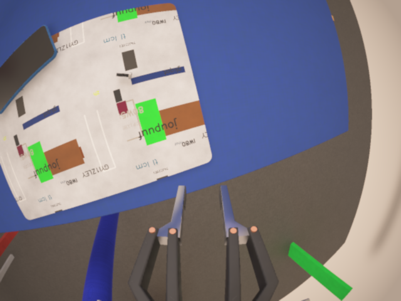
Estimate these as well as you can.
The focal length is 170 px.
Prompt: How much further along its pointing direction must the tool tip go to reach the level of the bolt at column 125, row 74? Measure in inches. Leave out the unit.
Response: 4.2

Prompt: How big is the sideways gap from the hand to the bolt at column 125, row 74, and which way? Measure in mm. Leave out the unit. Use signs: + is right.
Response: -104

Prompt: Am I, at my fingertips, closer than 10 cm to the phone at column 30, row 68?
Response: No.

